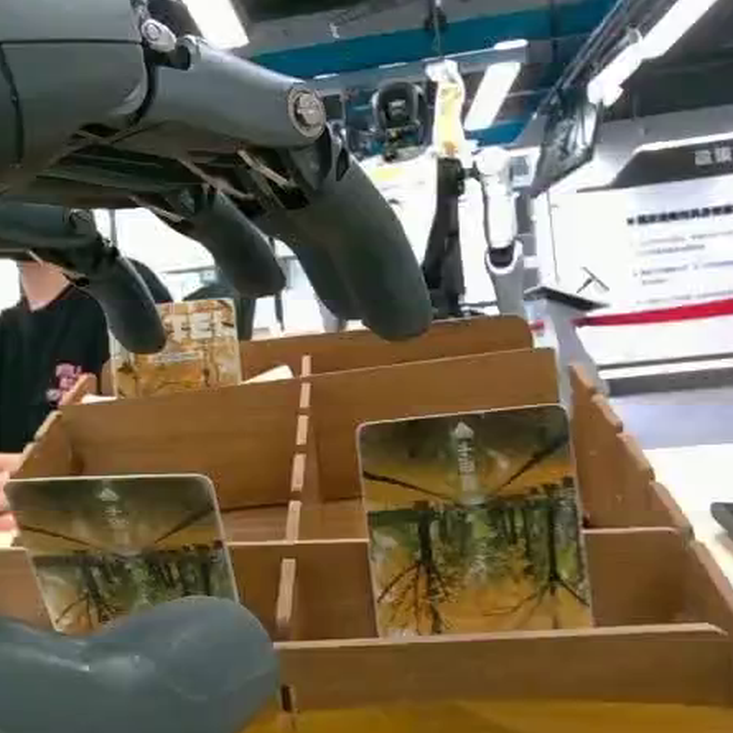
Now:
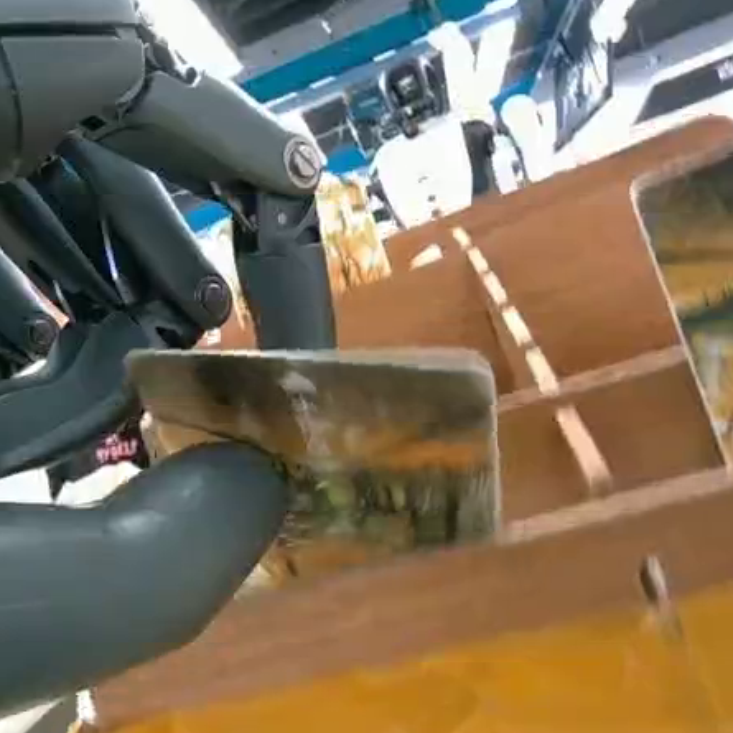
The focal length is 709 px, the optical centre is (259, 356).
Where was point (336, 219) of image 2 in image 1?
[207, 330]
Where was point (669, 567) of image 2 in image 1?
[293, 682]
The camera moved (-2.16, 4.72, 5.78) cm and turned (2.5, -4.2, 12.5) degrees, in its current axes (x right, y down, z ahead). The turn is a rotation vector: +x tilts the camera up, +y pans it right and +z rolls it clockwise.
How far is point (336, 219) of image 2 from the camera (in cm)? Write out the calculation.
Match in image 1: (207, 330)
Lens distortion: small
Without the rotation = (207, 330) rotated by (-2.5, 4.2, -12.5) degrees = (258, 367)
Shift in y = 367 - 219 = 148 px
Pixels from centre = 367 - 356 = 11 px
Depth = (focal length · move down - pixels from centre · move ahead) / shift = (709 · 4.72 - 11 · 5.78) / 148 = (3346.48 - 63.58) / 148 = 3282.9 / 148 = 22.2 cm
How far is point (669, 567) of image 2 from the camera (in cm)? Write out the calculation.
Match in image 1: (293, 682)
Lens distortion: small
Without the rotation = (293, 682) rotated by (-2.5, 4.2, -12.5) degrees = (422, 702)
Shift in x = 422 - 669 = -247 px
Pixels from centre = 422 - 259 = 163 px
Depth = (focal length · move right - pixels from centre · move ahead) / shift = (709 · (-2.16) - 163 · 5.78) / (-247) = (-1531.44 - 942.14) / (-247) = -2473.58 / (-247) = 10.0 cm
